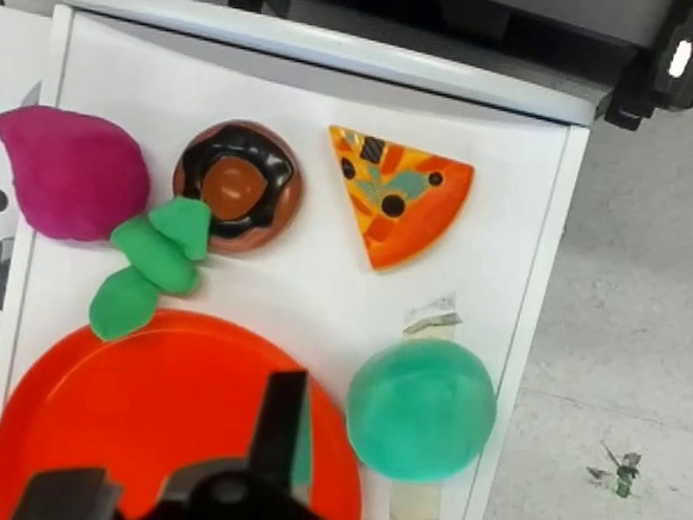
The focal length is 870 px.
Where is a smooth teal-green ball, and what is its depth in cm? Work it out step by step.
Position in the image: (421, 408)
Edges: (346, 412), (496, 412)
Span in the image = 496 - 346 = 150 px
Real span ~ 6.6 cm
Depth = focal length * real span / span in the image = 870 * 6.6 / 150 = 38.3 cm
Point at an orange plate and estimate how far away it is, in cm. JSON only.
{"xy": [175, 388], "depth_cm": 43.4}
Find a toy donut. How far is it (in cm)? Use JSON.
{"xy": [237, 185], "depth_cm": 39.4}
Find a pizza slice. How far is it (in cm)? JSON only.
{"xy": [404, 193], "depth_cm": 39.7}
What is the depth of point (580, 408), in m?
1.272
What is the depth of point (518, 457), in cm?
129.2
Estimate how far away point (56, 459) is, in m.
0.445
